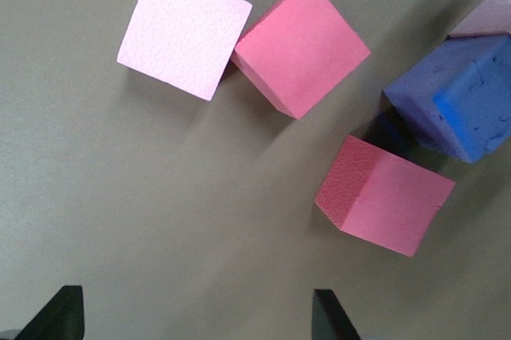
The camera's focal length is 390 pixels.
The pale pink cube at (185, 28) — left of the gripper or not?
yes
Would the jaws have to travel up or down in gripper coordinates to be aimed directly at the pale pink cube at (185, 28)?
Shift up.
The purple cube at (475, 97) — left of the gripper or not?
no
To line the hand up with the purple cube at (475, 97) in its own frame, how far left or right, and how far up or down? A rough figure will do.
The gripper should go 17 cm right and 10 cm up.
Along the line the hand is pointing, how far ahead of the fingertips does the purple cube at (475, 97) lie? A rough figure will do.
About 9 cm, forward only.
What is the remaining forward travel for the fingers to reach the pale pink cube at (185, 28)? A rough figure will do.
Approx. 6 cm.
